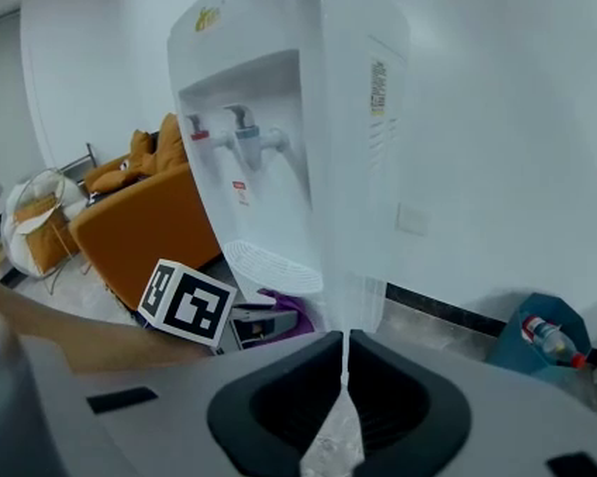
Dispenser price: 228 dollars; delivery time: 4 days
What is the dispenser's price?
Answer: 228 dollars
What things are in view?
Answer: Water dispenser, sofa, cushions, marker cube, bin, bottle, gripper
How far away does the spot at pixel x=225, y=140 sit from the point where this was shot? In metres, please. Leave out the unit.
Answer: 0.308
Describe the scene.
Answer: A white water dispenser stands against a pale wall, with orange seating off to the left and a bin on the right. In the foreground, a black gripper is near a clear, shiny item, and a cube with black-and-white markers sits to the left.
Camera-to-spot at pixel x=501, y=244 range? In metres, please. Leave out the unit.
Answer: 0.389
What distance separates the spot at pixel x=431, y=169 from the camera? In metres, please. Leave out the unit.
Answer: 0.433
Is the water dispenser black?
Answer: No, the water dispenser is white.
